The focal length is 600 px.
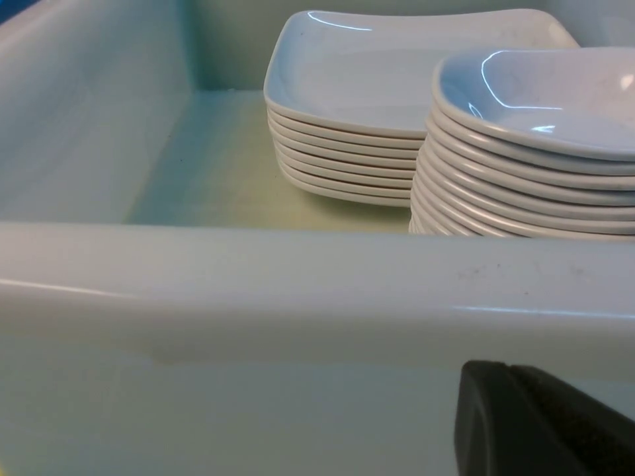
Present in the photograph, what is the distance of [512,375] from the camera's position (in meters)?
0.106

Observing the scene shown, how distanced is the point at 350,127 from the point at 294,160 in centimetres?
4.5

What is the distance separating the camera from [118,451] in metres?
0.199

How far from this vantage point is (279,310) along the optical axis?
120 millimetres

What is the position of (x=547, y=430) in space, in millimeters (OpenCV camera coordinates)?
(34, 28, 90)

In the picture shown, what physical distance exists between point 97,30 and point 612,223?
0.997ft

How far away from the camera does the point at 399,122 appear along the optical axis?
399 millimetres

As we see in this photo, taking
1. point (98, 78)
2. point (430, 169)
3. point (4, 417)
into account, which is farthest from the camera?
point (98, 78)

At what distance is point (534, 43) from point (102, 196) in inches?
14.09

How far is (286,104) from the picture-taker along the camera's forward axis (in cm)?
40.8

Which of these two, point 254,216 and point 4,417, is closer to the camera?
point 4,417

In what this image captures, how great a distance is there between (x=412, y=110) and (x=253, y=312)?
0.322 m

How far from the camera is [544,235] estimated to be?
23.8 centimetres

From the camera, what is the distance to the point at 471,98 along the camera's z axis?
0.301 meters

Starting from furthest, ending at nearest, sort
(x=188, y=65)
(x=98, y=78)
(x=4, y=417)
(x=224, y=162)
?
(x=188, y=65) → (x=224, y=162) → (x=98, y=78) → (x=4, y=417)

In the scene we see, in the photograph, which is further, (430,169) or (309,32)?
(309,32)

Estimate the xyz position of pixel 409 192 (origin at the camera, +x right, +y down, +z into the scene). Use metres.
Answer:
(0.058, -0.029, 0.380)

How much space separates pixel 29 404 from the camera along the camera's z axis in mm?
190

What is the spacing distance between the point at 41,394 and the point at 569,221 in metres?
0.196

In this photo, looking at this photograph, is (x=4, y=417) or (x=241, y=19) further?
(x=241, y=19)

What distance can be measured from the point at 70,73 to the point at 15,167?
0.082 meters

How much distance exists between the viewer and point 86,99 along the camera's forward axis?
13.68 inches

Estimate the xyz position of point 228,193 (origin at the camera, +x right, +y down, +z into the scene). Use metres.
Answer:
(-0.066, -0.033, 0.438)
